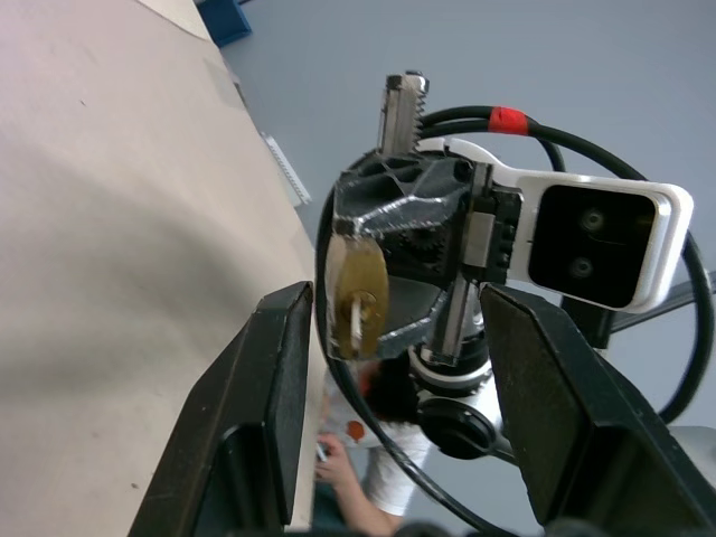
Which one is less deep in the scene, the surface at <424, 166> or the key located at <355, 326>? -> Going with the key located at <355, 326>.
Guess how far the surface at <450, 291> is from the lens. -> About 0.162 m.
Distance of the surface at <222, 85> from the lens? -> It's roughly 0.526 m from the lens.
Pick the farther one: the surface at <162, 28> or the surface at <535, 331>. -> It's the surface at <162, 28>.
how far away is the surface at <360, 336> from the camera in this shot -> It's about 0.092 m away.
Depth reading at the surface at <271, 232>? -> I'd estimate 0.460 m.
